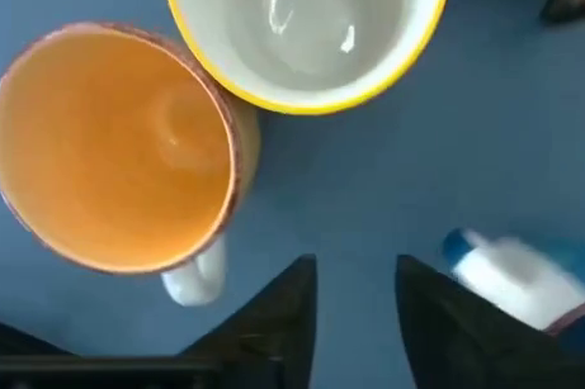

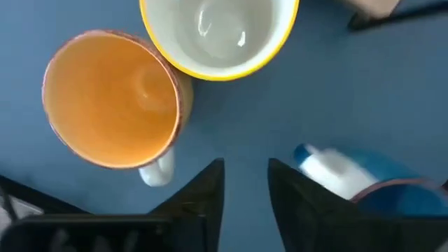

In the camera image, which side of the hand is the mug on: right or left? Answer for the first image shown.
Left

